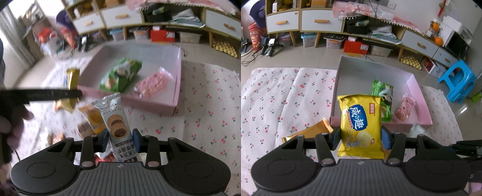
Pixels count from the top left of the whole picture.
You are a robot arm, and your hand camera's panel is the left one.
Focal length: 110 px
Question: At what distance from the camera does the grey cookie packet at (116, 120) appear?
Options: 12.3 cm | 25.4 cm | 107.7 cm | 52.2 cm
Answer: 12.3 cm

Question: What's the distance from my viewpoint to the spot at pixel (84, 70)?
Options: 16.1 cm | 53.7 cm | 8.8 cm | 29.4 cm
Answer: 29.4 cm

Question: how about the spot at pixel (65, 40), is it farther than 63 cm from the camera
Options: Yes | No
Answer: Yes

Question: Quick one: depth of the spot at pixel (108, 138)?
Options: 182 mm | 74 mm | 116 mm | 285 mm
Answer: 116 mm

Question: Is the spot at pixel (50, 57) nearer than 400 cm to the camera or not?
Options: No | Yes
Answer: Yes

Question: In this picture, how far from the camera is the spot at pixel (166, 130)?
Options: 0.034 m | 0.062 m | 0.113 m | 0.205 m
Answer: 0.205 m

